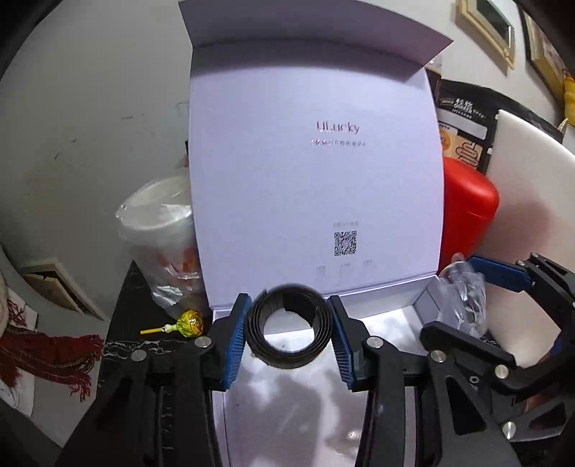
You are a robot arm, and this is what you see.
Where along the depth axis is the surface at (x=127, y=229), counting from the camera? approximately 5.5 inches
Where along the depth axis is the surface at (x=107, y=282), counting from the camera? approximately 18.3 inches
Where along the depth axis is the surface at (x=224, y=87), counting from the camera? approximately 5.1 inches
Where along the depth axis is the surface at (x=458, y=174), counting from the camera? approximately 6.5 inches
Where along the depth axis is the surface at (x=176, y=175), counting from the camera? approximately 7.1 inches
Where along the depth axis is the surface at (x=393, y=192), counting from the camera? approximately 6.5 inches
